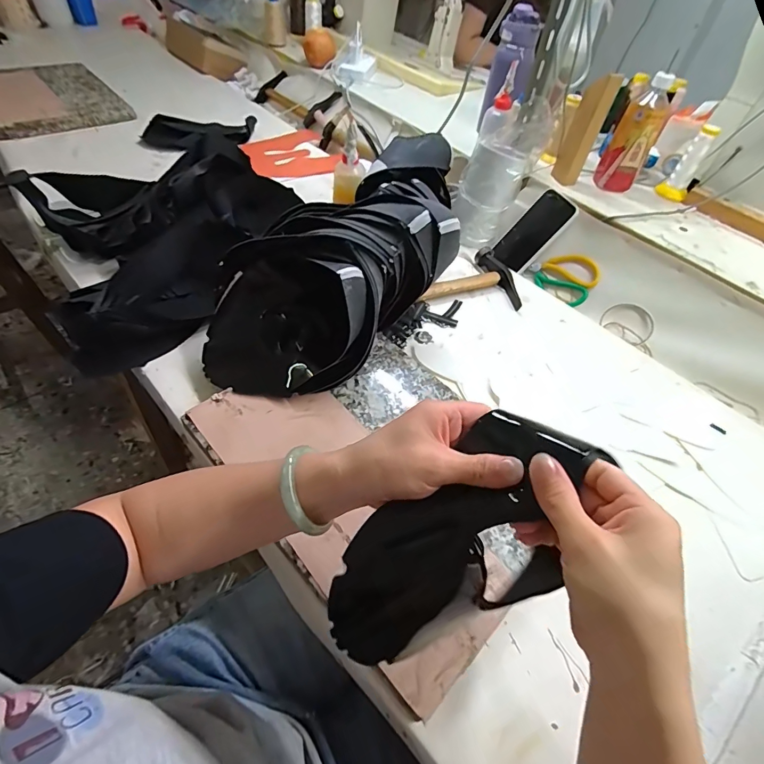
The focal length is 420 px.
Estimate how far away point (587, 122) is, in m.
0.739
